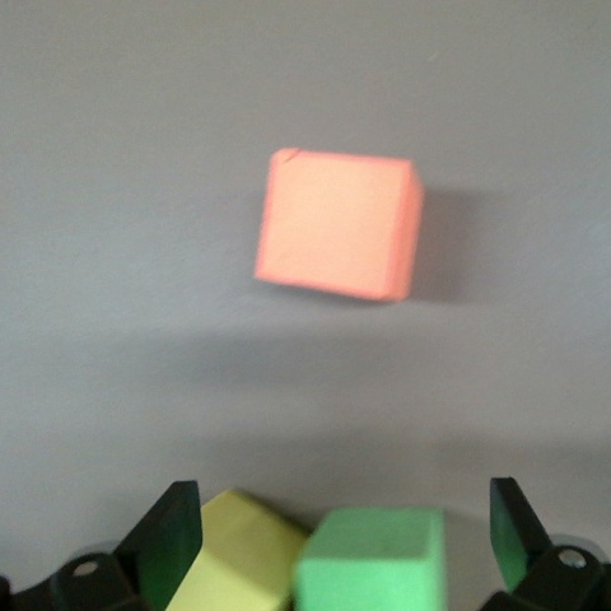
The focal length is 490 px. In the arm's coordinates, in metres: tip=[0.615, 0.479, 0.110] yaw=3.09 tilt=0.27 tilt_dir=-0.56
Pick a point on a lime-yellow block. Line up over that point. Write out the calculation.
Lime-yellow block: at (241, 569)
Spot straight below the gripper: (404, 418)
Offset right in the picture ≈ -0.070 m
Offset up in the picture ≈ -0.063 m
Picture right, in the arm's axes = (cos(yaw), sin(yaw)) = (cos(3.09), sin(3.09)) = (-0.999, 0.052)
Picture up, in the arm's axes = (-sin(yaw), cos(yaw)) = (-0.052, -0.999)
Move = offset right × picture right + offset up × picture up = -0.070 × (-0.999, 0.052) + (-0.063) × (-0.052, -0.999) = (0.073, 0.059) m
New position = tip + move = (0.615, 0.479) + (0.073, 0.059) = (0.688, 0.538) m
Length of the move = √(0.073² + 0.059²) = 0.094 m
Lined up before the move (within 0.02 m)? 0.094 ≥ 0.02, so no
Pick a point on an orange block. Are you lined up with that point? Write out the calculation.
Orange block: at (343, 213)
Spot straight below the gripper: (404, 418)
Offset right in the picture ≈ -0.014 m
Offset up in the picture ≈ 0.101 m
Picture right, in the arm's axes = (cos(yaw), sin(yaw)) = (cos(3.09), sin(3.09)) = (-0.999, 0.052)
Picture up, in the arm's axes = (-sin(yaw), cos(yaw)) = (-0.052, -0.999)
Move = offset right × picture right + offset up × picture up = -0.014 × (-0.999, 0.052) + 0.101 × (-0.052, -0.999) = (0.009, -0.102) m
New position = tip + move = (0.615, 0.479) + (0.009, -0.102) = (0.624, 0.377) m
Length of the move = √(0.009² + (-0.102)²) = 0.102 m
Lined up (within 0.02 m)? 0.102 ≥ 0.02, so no
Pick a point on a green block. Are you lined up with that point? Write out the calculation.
Green block: at (371, 559)
Spot straight below the gripper: (404, 418)
Offset right in the picture ≈ -0.004 m
Offset up in the picture ≈ -0.049 m
Picture right, in the arm's axes = (cos(yaw), sin(yaw)) = (cos(3.09), sin(3.09)) = (-0.999, 0.052)
Picture up, in the arm's axes = (-sin(yaw), cos(yaw)) = (-0.052, -0.999)
Move = offset right × picture right + offset up × picture up = -0.004 × (-0.999, 0.052) + (-0.049) × (-0.052, -0.999) = (0.007, 0.049) m
New position = tip + move = (0.615, 0.479) + (0.007, 0.049) = (0.622, 0.528) m
Length of the move = √(0.007² + 0.049²) = 0.049 m
Lined up (within 0.02 m)? 0.049 ≥ 0.02, so no
